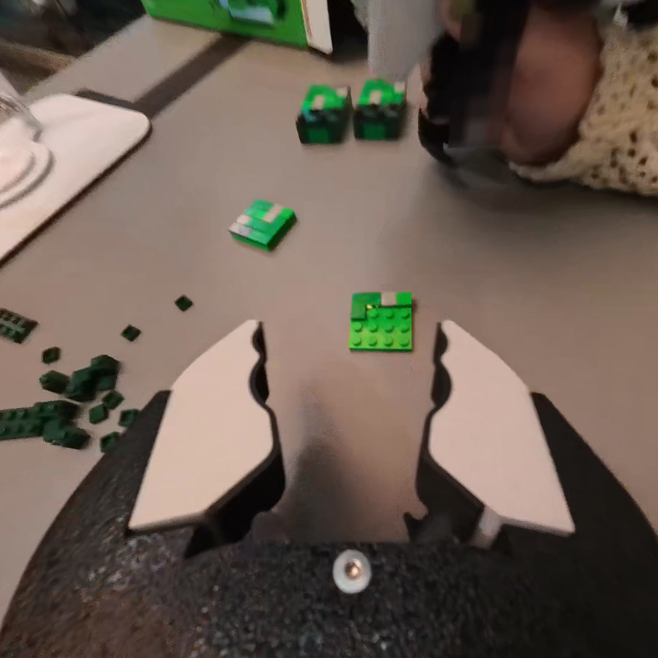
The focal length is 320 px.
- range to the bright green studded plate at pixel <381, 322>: 17.2 centimetres.
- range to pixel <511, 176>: 20.8 centimetres.
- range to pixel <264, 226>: 21.7 centimetres.
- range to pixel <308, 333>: 18.0 centimetres.
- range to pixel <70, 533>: 5.9 centimetres.
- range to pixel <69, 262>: 24.3 centimetres.
